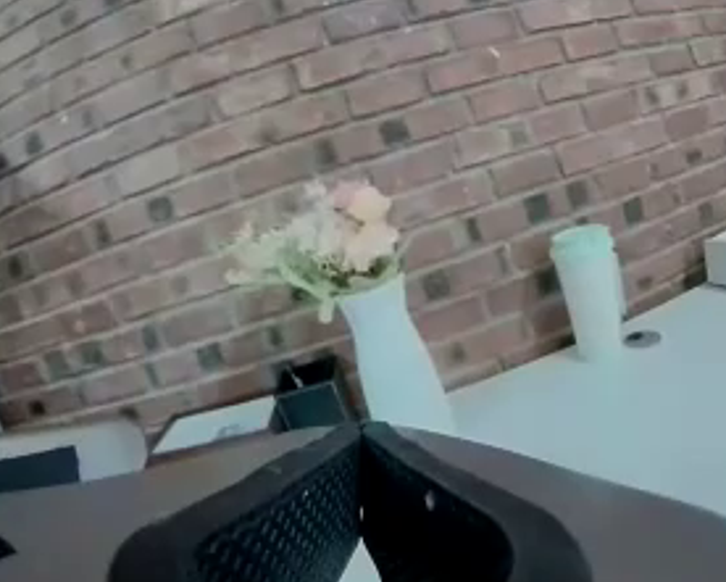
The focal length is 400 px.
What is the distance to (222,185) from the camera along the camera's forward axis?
0.537 meters

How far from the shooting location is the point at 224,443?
48.7 cm

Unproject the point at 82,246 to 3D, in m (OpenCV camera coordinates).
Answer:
(-0.435, -0.059, 0.540)

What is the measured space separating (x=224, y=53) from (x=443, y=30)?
1.075 feet

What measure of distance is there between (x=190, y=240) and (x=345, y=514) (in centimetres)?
53.0

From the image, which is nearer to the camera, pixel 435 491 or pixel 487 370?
pixel 435 491

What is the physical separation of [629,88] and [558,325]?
16.70 inches

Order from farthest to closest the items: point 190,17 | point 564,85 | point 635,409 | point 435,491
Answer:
point 564,85, point 190,17, point 635,409, point 435,491

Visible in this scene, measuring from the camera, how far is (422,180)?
0.557 m

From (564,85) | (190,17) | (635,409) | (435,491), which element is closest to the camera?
(435,491)

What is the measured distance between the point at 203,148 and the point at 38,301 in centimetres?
38.5

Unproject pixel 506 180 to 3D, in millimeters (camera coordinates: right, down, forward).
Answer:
(219, -164, 567)

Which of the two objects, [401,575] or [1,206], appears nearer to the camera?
[401,575]

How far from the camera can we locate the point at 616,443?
0.393 metres

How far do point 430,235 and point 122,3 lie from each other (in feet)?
1.974

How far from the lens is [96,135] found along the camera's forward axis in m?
0.504

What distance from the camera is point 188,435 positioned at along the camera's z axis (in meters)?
0.524

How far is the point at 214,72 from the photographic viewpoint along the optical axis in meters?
0.498

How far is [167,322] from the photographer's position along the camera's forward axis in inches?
22.70

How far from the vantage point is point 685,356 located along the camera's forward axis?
464mm

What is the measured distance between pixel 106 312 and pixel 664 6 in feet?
3.656

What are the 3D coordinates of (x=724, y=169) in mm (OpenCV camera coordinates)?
(709, -212, 596)

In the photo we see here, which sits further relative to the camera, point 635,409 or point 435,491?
point 635,409
